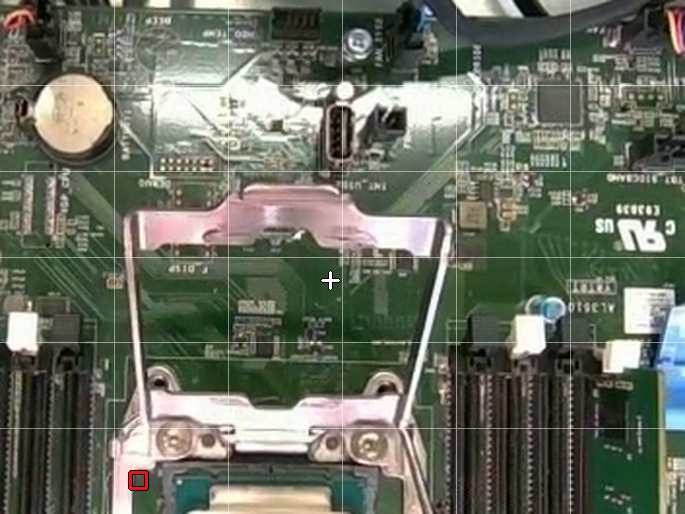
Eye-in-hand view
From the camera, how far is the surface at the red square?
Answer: approximately 17.8 cm
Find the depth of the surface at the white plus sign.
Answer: approximately 19.3 cm
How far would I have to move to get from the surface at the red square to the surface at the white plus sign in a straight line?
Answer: approximately 6.8 cm
